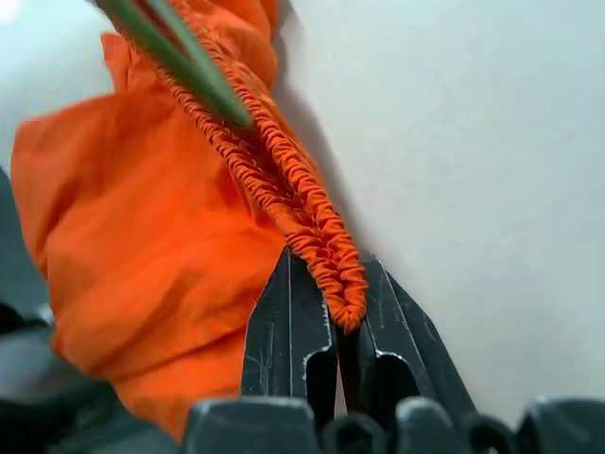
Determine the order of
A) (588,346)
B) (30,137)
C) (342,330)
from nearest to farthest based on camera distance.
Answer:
(342,330), (588,346), (30,137)

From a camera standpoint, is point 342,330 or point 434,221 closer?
point 342,330

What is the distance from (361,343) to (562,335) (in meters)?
0.144

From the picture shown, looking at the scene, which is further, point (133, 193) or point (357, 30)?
point (357, 30)

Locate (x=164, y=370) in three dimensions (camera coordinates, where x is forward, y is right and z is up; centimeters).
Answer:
(16.2, -5.8, -6.2)

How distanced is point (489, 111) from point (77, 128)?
0.790 feet

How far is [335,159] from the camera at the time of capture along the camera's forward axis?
23.7 centimetres

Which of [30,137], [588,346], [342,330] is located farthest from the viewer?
[30,137]

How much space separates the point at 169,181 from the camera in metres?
0.201

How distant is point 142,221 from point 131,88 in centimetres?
8.5

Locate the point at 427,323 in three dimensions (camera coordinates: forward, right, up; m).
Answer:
(0.066, 0.023, -0.017)

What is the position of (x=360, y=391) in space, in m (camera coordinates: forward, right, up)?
(0.062, 0.010, -0.027)

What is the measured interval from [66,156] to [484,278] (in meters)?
0.229

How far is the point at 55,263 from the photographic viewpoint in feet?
0.623

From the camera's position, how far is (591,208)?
18.2 centimetres

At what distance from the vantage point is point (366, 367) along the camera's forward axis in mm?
61

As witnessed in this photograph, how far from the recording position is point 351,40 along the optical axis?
290 millimetres

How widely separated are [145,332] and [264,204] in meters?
0.115

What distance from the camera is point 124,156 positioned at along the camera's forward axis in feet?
0.693

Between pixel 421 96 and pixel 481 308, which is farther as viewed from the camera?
pixel 421 96

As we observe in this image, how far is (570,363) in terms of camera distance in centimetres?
15.4

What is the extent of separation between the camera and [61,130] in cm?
21.3
